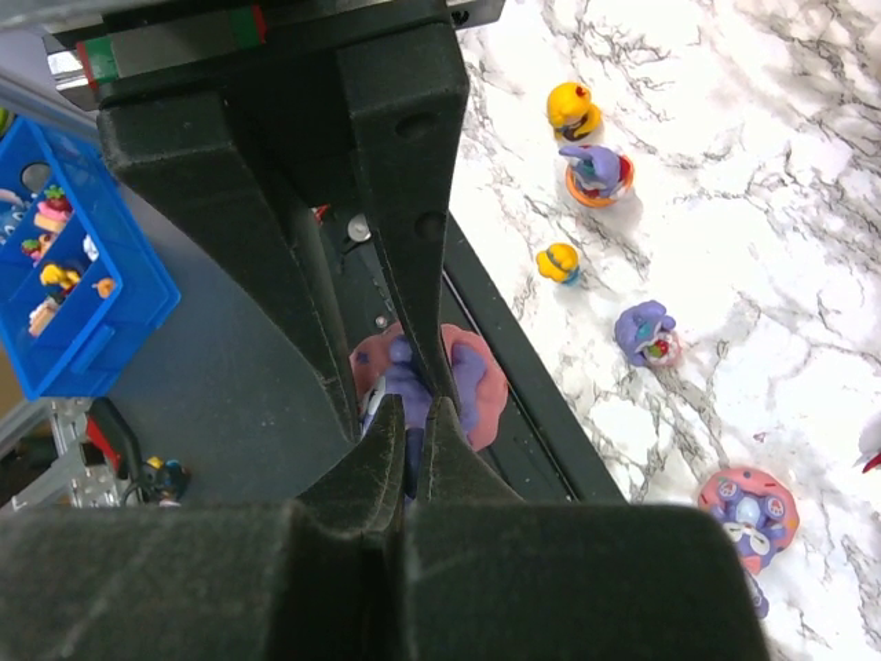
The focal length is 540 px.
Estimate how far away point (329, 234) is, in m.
0.57
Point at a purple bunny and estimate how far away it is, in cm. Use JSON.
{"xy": [643, 322], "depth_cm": 37.1}
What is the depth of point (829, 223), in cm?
38.8
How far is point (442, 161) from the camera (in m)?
0.11
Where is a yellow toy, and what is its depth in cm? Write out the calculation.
Pixel: (573, 117)
Edge pixels: (549, 122), (591, 101)
Apparent size = √((591 - 549)² + (122 - 101)²) = 47 px
True size ≈ 3.6 cm
Depth = focal length · true size / apparent size = 540 · 3.6 / 47 = 41.4 cm
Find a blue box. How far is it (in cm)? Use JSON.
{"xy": [87, 344], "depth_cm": 62.4}
